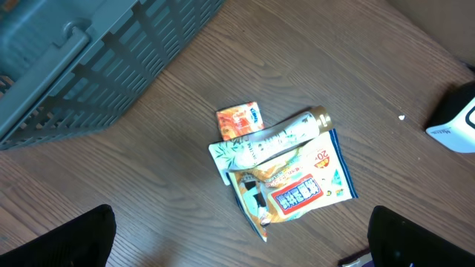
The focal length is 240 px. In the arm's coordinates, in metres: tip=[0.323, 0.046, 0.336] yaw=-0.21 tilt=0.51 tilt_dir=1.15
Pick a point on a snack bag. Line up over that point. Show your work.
Snack bag: at (300, 182)
Spot straight below the gripper: (216, 160)
Gap right in the image ≈ 0.146 m
Gap up in the image ≈ -0.035 m
Image right, in the arm's axes = (cos(yaw), sin(yaw)) = (cos(-0.21), sin(-0.21)) = (0.978, -0.208)
Image up, in the arm's axes = (-sin(yaw), cos(yaw)) = (0.208, 0.978)
Move = gap right × image right + gap up × image up = 0.146 × (0.978, -0.208) + (-0.035) × (0.208, 0.978) = (0.136, -0.065) m
Goal = tip + move = (0.323, 0.046) + (0.136, -0.065) = (0.459, -0.019) m
Distance to move = √(0.136² + (-0.065)²) = 0.151 m
Lined up already (within 0.02 m)? 0.151 ≥ 0.02, so no
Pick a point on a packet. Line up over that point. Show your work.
Packet: at (240, 119)
Spot straight below the gripper: (216, 160)
Gap right in the image ≈ 0.040 m
Gap up in the image ≈ 0.072 m
Image right, in the arm's axes = (cos(yaw), sin(yaw)) = (cos(-0.21), sin(-0.21)) = (0.978, -0.208)
Image up, in the arm's axes = (-sin(yaw), cos(yaw)) = (0.208, 0.978)
Move = gap right × image right + gap up × image up = 0.040 × (0.978, -0.208) + 0.072 × (0.208, 0.978) = (0.054, 0.062) m
Goal = tip + move = (0.323, 0.046) + (0.054, 0.062) = (0.377, 0.108) m
Distance to move = √(0.054² + 0.062²) = 0.082 m
Lined up already (within 0.02 m)? 0.082 ≥ 0.02, so no
